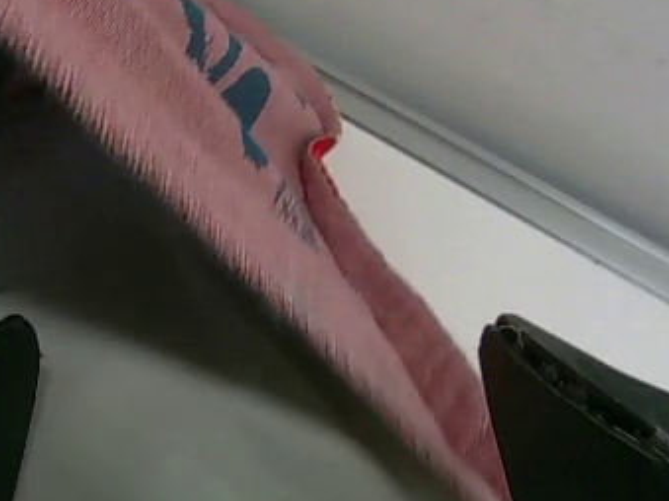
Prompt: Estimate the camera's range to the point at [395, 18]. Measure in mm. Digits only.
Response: 615

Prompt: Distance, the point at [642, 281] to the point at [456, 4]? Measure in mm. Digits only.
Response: 252

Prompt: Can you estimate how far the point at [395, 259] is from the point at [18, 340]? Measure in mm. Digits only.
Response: 456

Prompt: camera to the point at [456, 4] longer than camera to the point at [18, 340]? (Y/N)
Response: Y.

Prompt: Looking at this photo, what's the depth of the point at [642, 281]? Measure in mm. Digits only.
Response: 610

